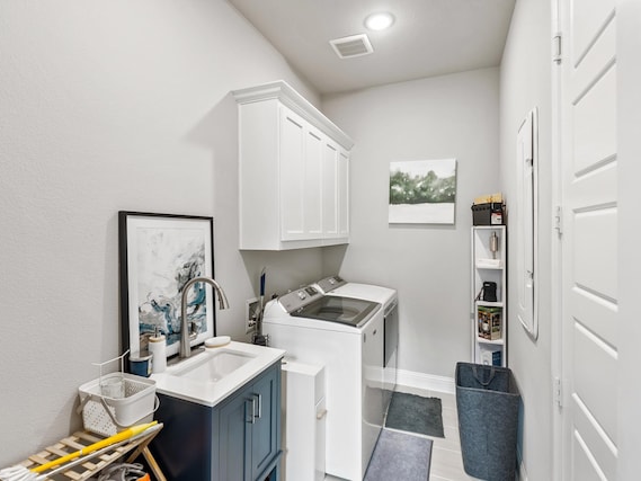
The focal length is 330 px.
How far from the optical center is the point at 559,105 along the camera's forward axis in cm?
123

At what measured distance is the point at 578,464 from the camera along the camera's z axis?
1.08 meters

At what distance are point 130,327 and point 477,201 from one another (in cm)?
257

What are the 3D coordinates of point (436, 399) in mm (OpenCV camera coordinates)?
(1028, 1408, 2933)

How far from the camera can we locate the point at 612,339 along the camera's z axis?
2.79 ft

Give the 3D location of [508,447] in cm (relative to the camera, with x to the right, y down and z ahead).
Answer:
(107, 117, 188)

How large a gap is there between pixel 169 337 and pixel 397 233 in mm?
2276

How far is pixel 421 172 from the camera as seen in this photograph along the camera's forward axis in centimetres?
312

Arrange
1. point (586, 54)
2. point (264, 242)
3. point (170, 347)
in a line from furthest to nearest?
point (264, 242), point (170, 347), point (586, 54)

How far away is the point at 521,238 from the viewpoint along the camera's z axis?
6.19ft

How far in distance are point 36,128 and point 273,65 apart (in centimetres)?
186

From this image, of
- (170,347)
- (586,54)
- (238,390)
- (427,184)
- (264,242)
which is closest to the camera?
(586,54)

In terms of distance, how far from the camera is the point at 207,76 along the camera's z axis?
1.88 meters

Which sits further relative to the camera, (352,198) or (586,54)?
(352,198)

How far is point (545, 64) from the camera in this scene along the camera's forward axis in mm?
1385

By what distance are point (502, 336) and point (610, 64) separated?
7.12 ft

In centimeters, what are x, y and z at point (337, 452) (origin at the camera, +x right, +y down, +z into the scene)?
(10, 128, 199)

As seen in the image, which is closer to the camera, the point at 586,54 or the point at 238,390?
the point at 586,54

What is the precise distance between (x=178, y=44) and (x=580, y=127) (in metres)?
1.79

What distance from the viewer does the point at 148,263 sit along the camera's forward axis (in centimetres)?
149

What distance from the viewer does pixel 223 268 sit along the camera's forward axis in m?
2.01

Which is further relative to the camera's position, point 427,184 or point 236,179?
point 427,184

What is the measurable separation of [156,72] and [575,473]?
2.30 metres
